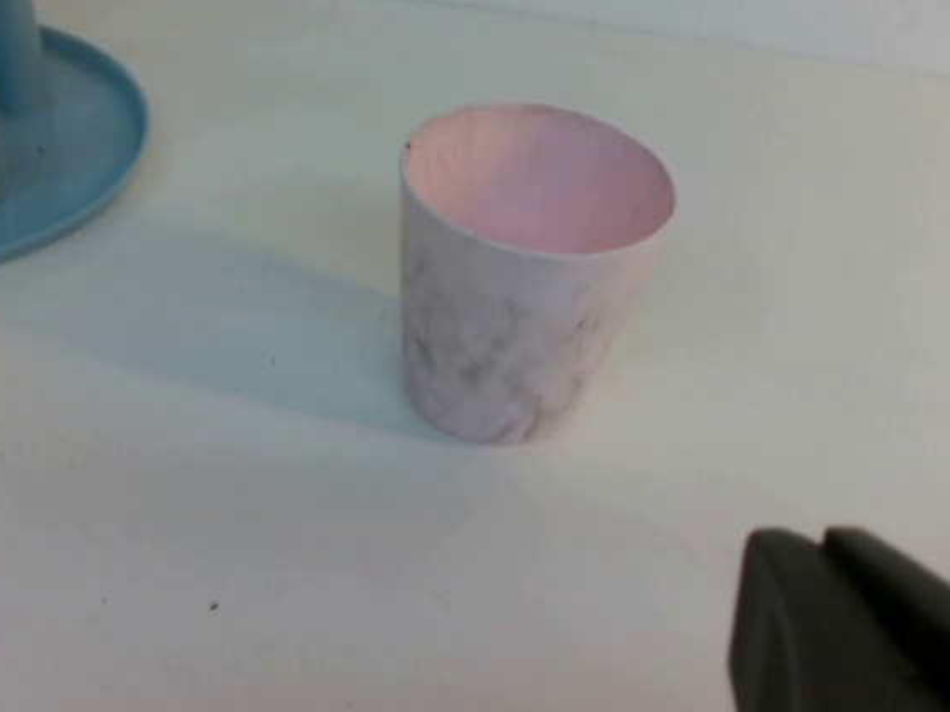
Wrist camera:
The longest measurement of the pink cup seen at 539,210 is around 10.7 cm.
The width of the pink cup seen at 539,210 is 7.1 cm.
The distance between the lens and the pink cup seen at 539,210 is 35.0 cm.
